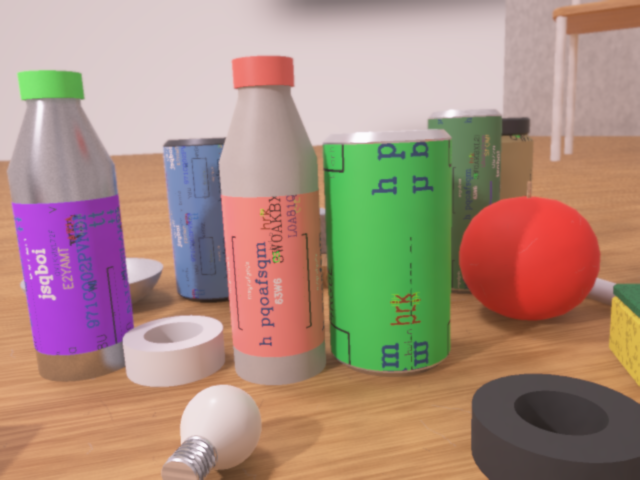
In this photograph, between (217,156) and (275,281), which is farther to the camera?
(217,156)

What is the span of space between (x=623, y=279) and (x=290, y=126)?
1.028ft

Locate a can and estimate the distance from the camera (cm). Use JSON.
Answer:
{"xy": [389, 249], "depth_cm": 25.5}

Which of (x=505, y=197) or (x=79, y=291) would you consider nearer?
(x=79, y=291)

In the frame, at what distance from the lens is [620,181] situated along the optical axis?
107.2cm

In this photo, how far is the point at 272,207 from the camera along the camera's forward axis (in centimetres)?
25.1

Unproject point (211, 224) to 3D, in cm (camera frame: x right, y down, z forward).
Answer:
(-7.9, -1.1, 38.9)

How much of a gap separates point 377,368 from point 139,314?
0.647ft

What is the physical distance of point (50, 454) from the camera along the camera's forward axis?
21.7cm

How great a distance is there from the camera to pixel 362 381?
26.9cm

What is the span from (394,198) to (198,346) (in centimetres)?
12.5

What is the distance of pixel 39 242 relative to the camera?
26.8cm

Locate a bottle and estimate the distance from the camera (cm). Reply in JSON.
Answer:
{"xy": [272, 228], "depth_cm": 25.3}

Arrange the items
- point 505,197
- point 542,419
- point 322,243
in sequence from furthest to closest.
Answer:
point 322,243 > point 505,197 > point 542,419

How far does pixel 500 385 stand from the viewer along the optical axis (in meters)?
0.219

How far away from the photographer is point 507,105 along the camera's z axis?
16.834 ft

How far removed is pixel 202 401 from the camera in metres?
0.196

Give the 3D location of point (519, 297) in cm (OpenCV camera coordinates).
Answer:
(11.7, 3.4, 31.3)

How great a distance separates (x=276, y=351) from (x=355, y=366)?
42 mm
